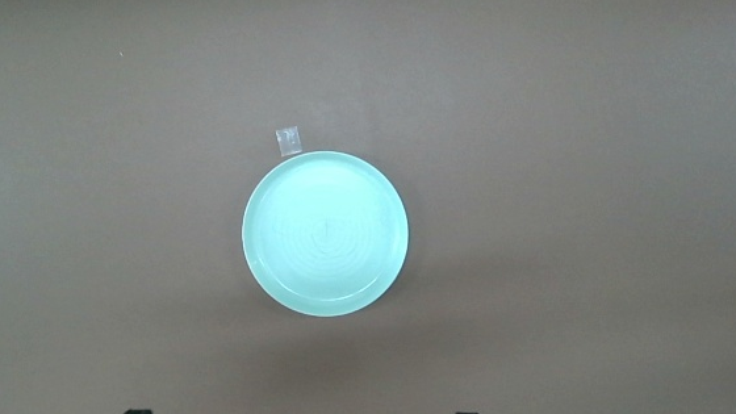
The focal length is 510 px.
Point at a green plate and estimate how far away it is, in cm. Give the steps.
Pixel: (326, 235)
Edge pixels: (267, 292), (383, 175)
Size in pixels = sqrt((383 - 267)^2 + (292 - 175)^2) = 165 px
Real size: about 18.5 cm
Depth = focal length * real size / size in pixels = 510 * 18.5 / 165 = 57.2 cm
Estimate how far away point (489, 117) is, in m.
0.57
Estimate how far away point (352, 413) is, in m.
0.60
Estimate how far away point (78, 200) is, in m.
0.58
